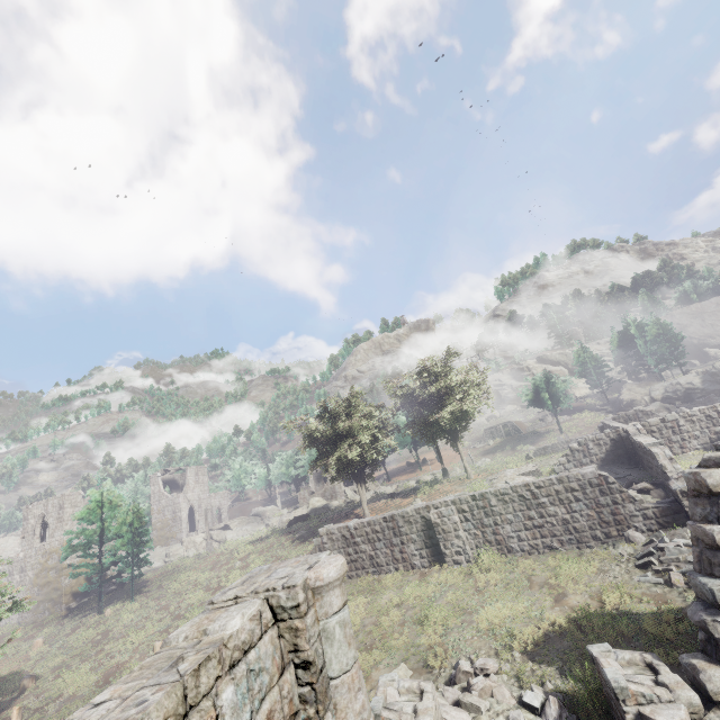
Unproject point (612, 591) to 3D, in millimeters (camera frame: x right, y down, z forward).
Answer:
(8501, 7782, 12117)

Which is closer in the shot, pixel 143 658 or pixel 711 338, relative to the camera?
pixel 143 658

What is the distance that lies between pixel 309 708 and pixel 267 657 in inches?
35.6

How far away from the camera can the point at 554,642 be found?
10891 millimetres

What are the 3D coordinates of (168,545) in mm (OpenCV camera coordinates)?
(-28406, 27406, 53312)

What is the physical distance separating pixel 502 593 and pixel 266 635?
13844 millimetres

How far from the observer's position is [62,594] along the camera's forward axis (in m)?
34.7

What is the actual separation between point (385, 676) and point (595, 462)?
20619 millimetres

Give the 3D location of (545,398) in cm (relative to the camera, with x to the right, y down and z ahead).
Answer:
(2641, 554, 5138)

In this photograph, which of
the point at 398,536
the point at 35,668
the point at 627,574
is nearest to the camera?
the point at 627,574

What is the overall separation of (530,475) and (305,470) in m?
51.5

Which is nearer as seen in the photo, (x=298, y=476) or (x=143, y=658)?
(x=143, y=658)

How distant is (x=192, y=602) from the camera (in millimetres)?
25172

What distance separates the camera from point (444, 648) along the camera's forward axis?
1220 centimetres

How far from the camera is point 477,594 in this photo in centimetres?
1473

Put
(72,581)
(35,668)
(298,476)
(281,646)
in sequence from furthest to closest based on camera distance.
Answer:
(298,476)
(72,581)
(35,668)
(281,646)

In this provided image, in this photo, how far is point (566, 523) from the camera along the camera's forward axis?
51.7ft

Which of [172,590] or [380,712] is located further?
[172,590]

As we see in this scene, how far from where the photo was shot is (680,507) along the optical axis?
551 inches

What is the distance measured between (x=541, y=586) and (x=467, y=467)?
653 inches

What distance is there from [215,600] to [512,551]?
16126 mm

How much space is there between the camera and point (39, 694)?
19.8 metres

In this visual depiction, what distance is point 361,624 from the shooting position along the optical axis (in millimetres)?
15469
